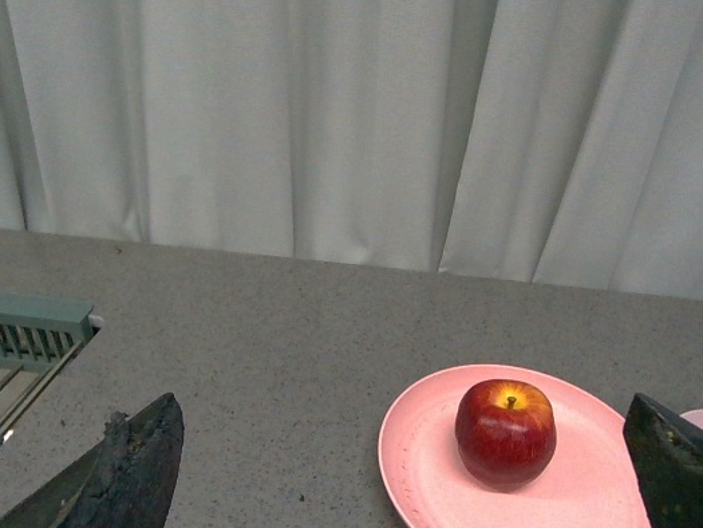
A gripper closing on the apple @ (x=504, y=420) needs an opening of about 7 cm.
